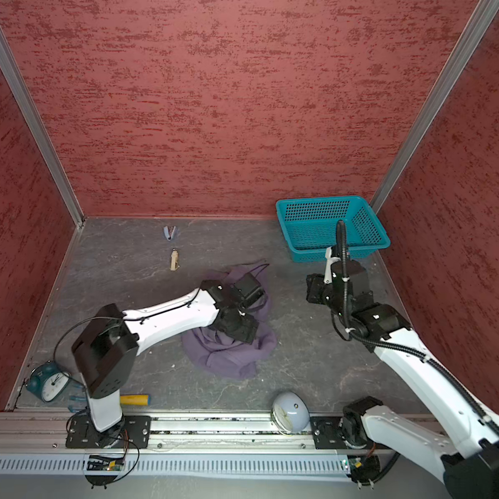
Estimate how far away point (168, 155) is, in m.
1.038
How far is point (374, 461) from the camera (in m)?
0.733
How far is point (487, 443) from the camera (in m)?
0.395
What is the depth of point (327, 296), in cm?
67.4
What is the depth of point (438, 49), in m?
0.801
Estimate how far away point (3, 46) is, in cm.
77.6
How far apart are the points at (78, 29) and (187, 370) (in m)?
0.945
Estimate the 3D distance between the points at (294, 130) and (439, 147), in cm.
42.4
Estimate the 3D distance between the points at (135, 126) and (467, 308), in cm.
107.6
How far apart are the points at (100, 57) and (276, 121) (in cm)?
53.1
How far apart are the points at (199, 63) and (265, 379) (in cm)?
88.5
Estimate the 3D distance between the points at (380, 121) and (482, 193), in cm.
35.9
